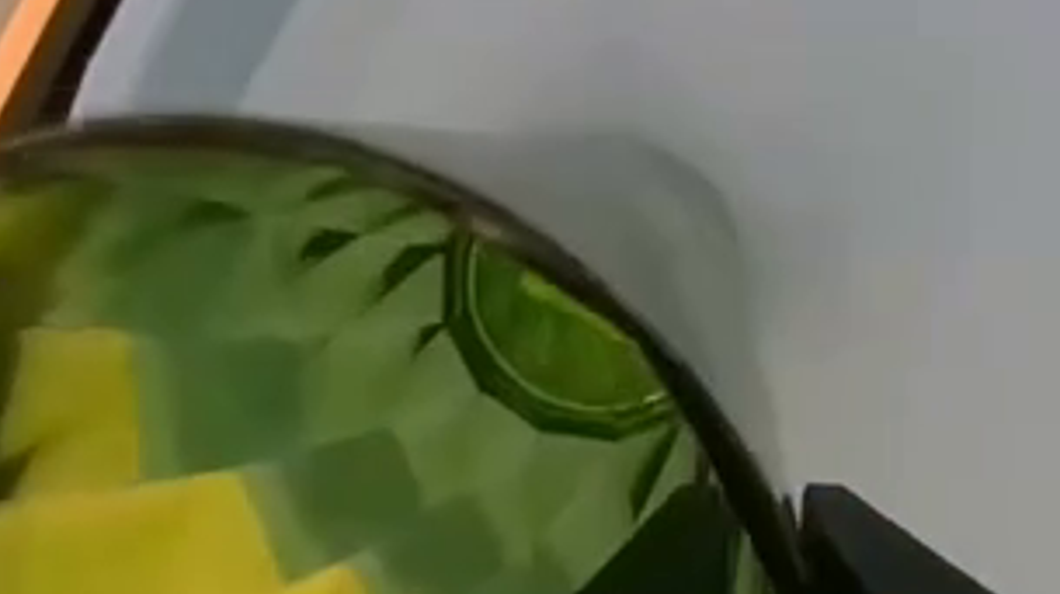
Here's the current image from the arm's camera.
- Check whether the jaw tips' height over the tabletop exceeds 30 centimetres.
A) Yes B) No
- B
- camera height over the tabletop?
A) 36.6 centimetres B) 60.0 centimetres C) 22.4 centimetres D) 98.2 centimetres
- C
